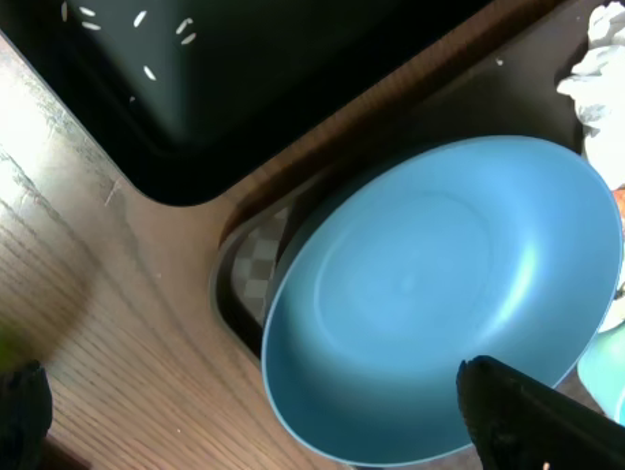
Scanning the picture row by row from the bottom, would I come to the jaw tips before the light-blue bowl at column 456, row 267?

Yes.

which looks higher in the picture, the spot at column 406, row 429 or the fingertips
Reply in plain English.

In the picture, the fingertips appear higher than the spot at column 406, row 429.

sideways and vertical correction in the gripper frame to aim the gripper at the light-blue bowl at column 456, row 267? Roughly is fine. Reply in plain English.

The alignment correction needed for the light-blue bowl at column 456, row 267 in gripper coordinates is 13 centimetres to the right and 7 centimetres down.

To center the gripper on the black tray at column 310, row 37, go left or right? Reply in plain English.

The black tray at column 310, row 37 lies to the gripper's right.

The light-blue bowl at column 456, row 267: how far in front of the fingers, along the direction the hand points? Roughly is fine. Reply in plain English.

The light-blue bowl at column 456, row 267 lies ahead of the gripper tips, along the gripper axis, by 16 centimetres.

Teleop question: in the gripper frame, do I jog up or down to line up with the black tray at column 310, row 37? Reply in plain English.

For pointing at the black tray at column 310, row 37, the required vertical shift in the gripper's frame is up.

